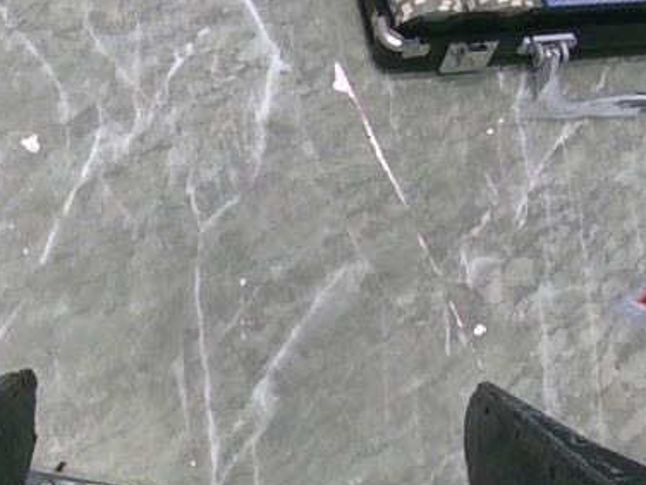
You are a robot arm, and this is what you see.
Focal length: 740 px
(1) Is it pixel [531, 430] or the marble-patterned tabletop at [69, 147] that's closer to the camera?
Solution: pixel [531, 430]
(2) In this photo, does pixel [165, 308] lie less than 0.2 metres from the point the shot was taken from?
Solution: no
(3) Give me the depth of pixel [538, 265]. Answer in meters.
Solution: 0.419 metres
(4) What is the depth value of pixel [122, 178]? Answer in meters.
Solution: 0.395 metres
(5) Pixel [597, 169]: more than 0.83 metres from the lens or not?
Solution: no
